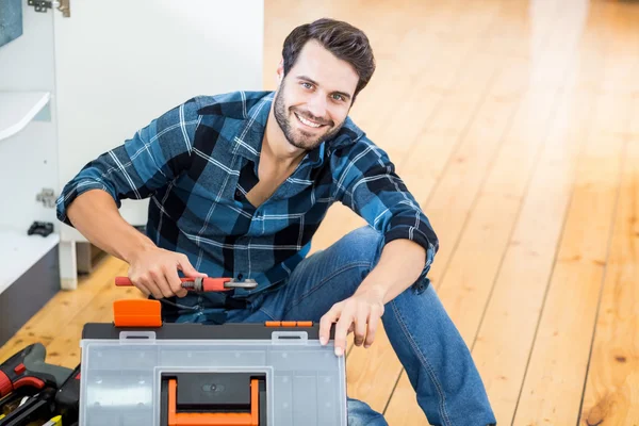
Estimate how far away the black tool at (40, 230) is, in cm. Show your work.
Edge pixels: (28, 227), (53, 230)
True size parallel to the image plane ≈ 5.8 cm
Size in the image = √((53 − 28)² + (230 − 227)²) = 25 px
Focal length ≈ 1560 px
Distance = focal length × true size / size in the image = 1560 × 5.8 / 25 = 361.9 cm
